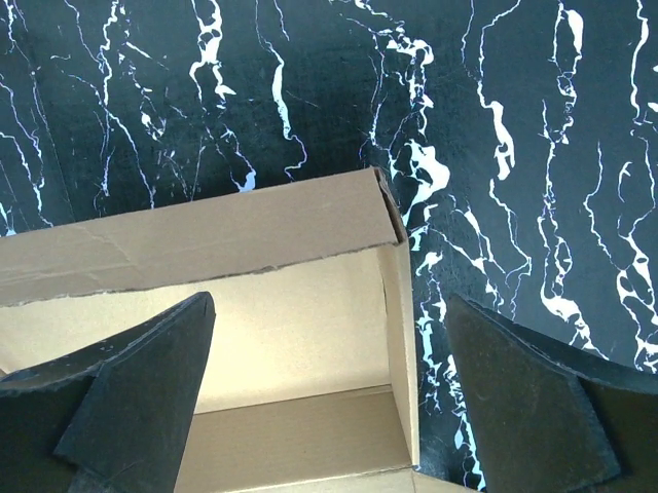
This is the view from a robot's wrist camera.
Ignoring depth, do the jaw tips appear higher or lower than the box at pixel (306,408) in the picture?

higher

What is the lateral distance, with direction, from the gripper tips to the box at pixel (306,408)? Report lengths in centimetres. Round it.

2cm to the left

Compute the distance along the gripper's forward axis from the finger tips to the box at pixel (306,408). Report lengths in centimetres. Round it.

about 2cm

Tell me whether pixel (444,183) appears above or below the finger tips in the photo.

above

